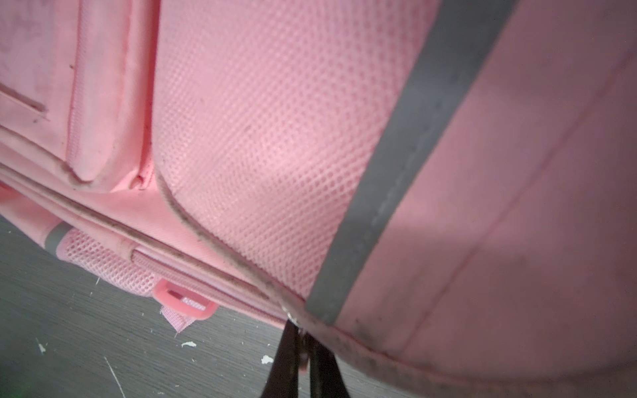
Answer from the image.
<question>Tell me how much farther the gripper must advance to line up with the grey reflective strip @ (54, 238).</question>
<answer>Approximately 49 mm.</answer>
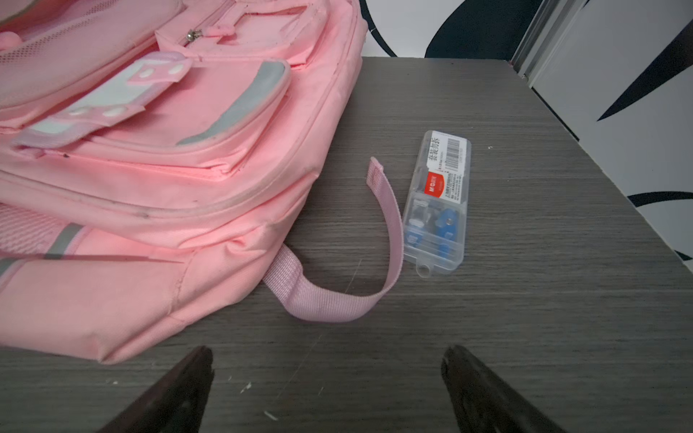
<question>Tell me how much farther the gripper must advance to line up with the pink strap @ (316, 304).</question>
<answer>Approximately 42 mm.</answer>
